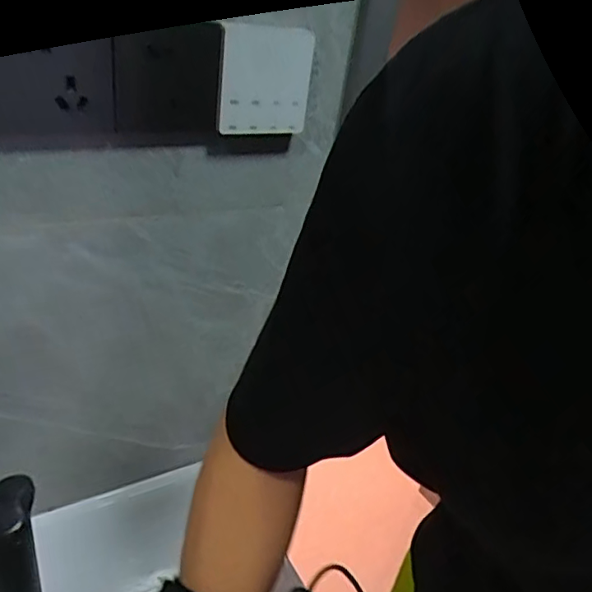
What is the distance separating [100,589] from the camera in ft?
1.760

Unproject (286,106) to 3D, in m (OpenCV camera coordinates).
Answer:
(-0.009, -0.171, 0.501)

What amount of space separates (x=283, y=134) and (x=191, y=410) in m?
0.323

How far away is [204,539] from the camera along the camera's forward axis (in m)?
0.408

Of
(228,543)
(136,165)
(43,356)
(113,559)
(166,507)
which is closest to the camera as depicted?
(228,543)

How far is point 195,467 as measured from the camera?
0.664 m

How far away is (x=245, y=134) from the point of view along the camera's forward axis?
0.492 m

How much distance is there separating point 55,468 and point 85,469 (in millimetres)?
34

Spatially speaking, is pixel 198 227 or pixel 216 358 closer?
pixel 198 227

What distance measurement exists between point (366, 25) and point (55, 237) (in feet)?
1.068

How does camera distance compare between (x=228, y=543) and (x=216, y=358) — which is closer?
(x=228, y=543)

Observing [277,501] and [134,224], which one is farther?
[134,224]

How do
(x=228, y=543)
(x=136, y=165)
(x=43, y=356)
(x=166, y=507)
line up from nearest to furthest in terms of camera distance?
(x=228, y=543)
(x=136, y=165)
(x=43, y=356)
(x=166, y=507)

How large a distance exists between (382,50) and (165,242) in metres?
0.269

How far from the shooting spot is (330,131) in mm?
551

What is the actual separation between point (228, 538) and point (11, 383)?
0.821 feet

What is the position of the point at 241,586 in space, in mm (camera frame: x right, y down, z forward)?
(-40, 211, 402)

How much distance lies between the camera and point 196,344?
1.920 ft

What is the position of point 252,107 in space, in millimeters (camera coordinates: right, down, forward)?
(-37, -164, 481)

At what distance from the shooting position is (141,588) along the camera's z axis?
1.779 feet

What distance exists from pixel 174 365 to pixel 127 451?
0.116 meters

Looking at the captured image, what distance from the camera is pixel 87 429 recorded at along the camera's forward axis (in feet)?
1.851

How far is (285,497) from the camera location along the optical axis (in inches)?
16.46
